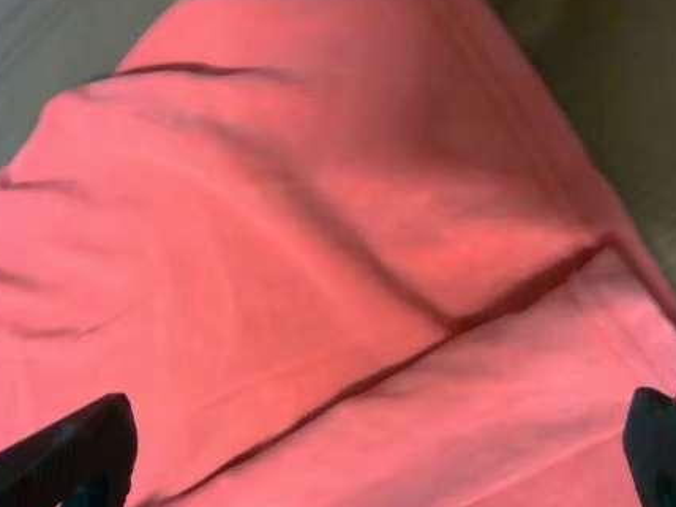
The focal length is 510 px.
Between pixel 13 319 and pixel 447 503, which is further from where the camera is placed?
pixel 13 319

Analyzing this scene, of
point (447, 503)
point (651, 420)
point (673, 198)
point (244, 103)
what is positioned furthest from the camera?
point (244, 103)

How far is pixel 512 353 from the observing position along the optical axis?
194 millimetres

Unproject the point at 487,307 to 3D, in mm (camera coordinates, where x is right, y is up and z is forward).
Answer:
(59, -21, 199)

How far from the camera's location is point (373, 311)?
221 millimetres

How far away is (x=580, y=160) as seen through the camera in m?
0.184

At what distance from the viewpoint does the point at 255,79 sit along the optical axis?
251 millimetres

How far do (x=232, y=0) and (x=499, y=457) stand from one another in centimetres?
24.4

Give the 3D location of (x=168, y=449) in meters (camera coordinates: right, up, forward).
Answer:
(-0.087, -0.102, 0.273)

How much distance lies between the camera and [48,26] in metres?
0.323

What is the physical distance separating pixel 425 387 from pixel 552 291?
0.064m

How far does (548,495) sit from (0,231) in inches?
13.64

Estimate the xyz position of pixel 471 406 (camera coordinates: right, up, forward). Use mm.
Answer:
(53, -61, 201)

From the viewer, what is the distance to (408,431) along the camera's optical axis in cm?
21.3

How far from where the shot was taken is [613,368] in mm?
178

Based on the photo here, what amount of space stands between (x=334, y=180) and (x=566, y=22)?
0.113 meters

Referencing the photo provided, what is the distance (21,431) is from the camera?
32.8cm

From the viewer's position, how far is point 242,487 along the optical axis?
0.252 meters

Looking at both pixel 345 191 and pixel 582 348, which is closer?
pixel 582 348

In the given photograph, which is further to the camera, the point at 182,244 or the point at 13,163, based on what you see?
the point at 13,163

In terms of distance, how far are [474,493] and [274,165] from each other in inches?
6.58

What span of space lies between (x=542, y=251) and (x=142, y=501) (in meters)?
0.242

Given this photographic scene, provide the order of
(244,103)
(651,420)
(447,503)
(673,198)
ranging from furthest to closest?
(244,103) > (447,503) > (673,198) > (651,420)
